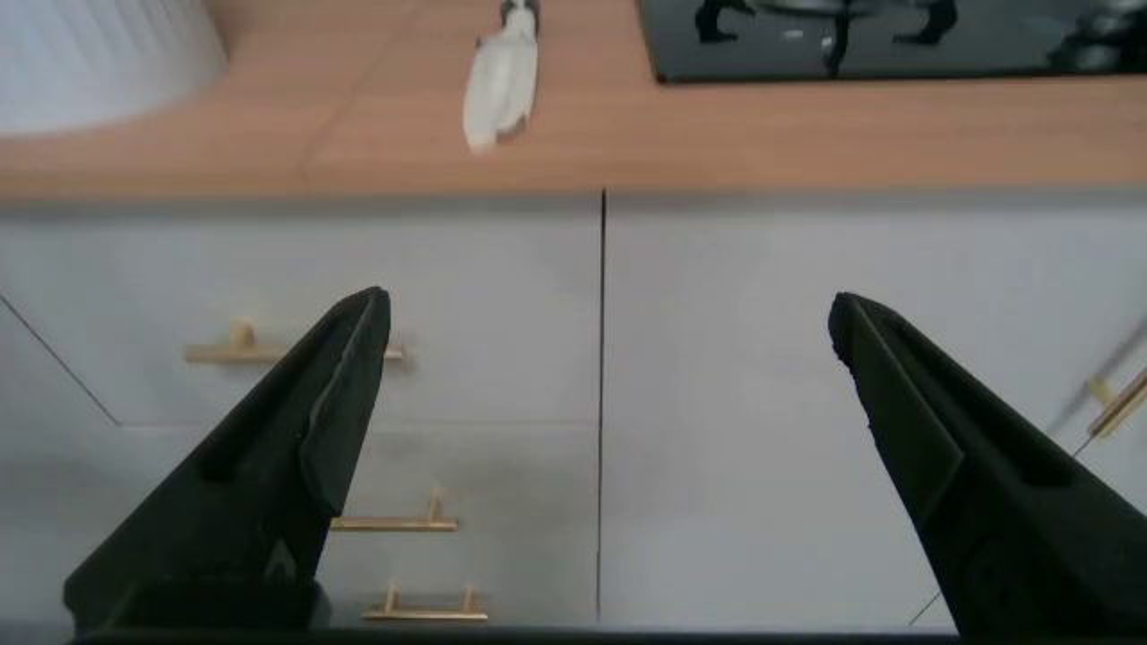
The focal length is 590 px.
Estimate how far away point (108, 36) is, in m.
0.323
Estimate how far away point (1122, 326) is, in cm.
39.5
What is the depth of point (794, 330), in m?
0.402
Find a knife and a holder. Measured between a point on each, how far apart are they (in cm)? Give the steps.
Knife: pixel (502, 79), depth ≈ 33.5 cm
Holder: pixel (99, 65), depth ≈ 32.5 cm
Offset across the image ≈ 22.5 cm
Depth offset = 33.5 - 32.5 = 1.0 cm
Total distance = √(offset across the image² + depth offset²) = √(22.5² + 1.0²) = 22.5 cm
